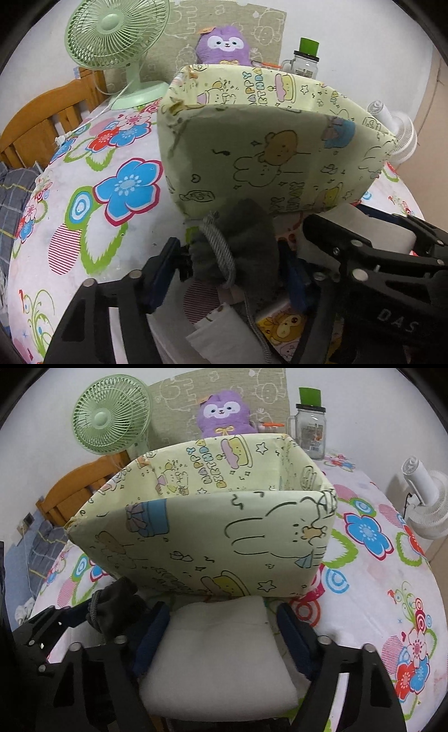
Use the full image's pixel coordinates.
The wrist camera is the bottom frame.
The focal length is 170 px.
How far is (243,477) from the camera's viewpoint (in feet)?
0.654

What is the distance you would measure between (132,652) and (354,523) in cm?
26.3

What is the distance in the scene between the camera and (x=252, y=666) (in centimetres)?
7.6

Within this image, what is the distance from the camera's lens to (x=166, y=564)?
4.50 inches

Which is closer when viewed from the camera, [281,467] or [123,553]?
[123,553]

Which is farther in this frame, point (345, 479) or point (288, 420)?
point (288, 420)

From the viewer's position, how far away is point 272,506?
0.068m

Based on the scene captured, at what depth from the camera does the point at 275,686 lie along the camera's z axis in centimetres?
6.6

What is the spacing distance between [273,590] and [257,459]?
0.152 meters

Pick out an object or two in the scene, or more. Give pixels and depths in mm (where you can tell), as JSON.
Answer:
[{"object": "white fan", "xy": [426, 499]}, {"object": "grey pouch", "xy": [112, 606], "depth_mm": 111}, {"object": "purple plush", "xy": [221, 413], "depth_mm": 301}, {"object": "glass jar", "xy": [310, 432]}, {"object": "white folded cloth", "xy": [218, 653]}, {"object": "pale yellow fabric box", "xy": [210, 536], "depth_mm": 86}]

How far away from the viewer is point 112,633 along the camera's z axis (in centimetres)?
10.3

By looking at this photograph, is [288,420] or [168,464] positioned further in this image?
[288,420]

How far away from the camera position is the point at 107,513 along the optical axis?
0.279 feet

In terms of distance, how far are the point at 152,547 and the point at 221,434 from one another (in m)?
0.361

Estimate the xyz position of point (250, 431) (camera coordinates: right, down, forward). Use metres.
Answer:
(0.067, -0.309, 0.327)

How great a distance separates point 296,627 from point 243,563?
4.9 cm

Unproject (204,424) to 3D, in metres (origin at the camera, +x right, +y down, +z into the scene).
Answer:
(-0.043, -0.331, 0.327)

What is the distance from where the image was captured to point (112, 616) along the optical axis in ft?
0.354
